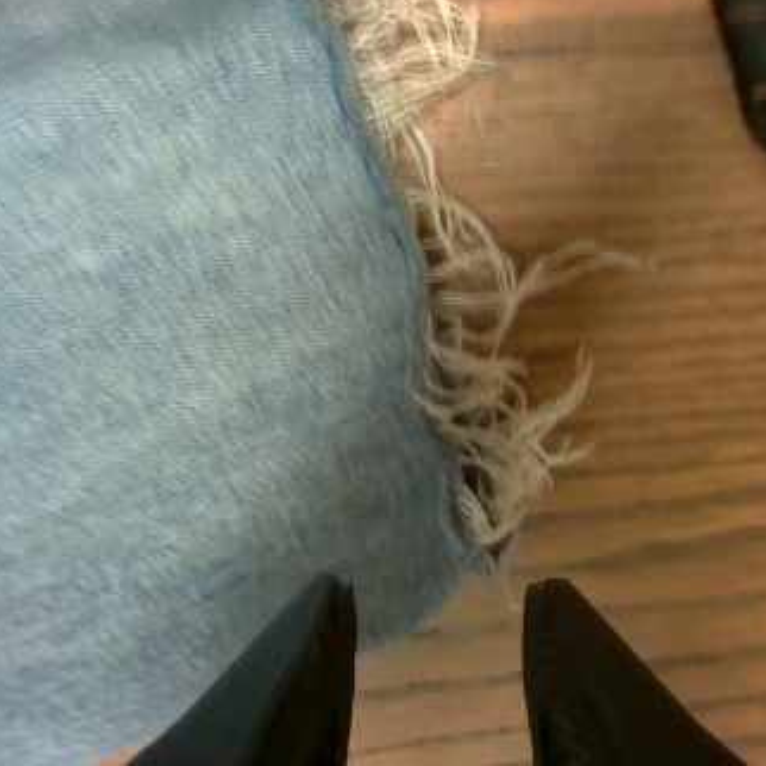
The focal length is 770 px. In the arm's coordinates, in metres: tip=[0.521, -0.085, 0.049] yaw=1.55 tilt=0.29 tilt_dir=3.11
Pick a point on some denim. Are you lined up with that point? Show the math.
Denim: at (53, 289)
Spot straight below the gripper: (434, 487)
Error right in the picture ≈ -0.071 m
Error up in the picture ≈ 0.036 m
Picture right, in the arm's axes = (cos(yaw), sin(yaw)) = (cos(1.55), sin(1.55)) = (0.021, 1.000)
Picture up, in the arm's axes = (-sin(yaw), cos(yaw)) = (-1.000, 0.021)
Move = error right × picture right + error up × picture up = -0.071 × (0.021, 1.000) + 0.036 × (-1.000, 0.021) = (-0.037, -0.070) m
New position = tip + move = (0.521, -0.085) + (-0.037, -0.070) = (0.484, -0.155) m
Length of the move = √((-0.037)² + (-0.070)²) = 0.079 m
Lined up (within 0.02 m)? 0.079 ≥ 0.02, so no
